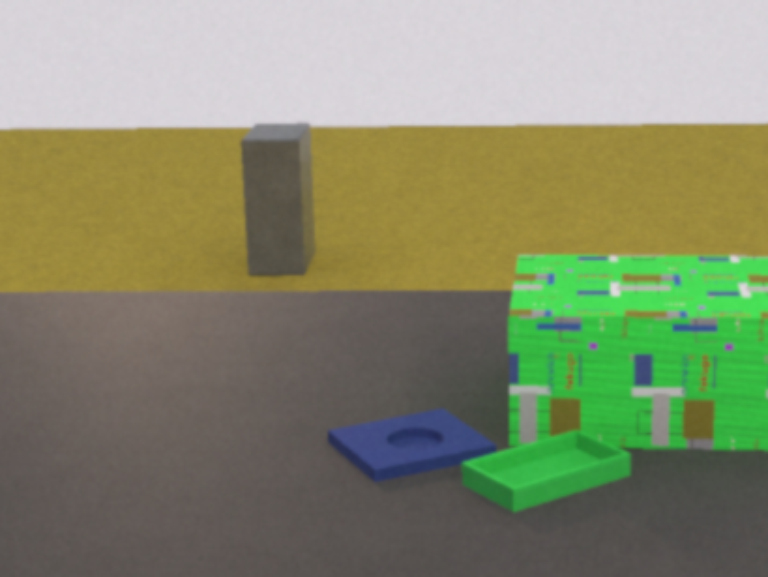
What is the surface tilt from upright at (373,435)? 90 degrees.
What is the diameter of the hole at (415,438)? 4 cm.
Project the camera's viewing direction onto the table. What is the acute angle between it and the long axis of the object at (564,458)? 57 degrees.
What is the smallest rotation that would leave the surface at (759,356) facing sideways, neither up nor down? 0 degrees.
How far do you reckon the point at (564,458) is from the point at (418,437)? 11 cm.
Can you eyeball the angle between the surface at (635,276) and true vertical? 90 degrees.
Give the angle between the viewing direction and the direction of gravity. 74 degrees.
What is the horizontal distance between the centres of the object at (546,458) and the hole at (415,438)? 11 cm.
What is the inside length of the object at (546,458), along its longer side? 9 cm.
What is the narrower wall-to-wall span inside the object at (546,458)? 5 cm.
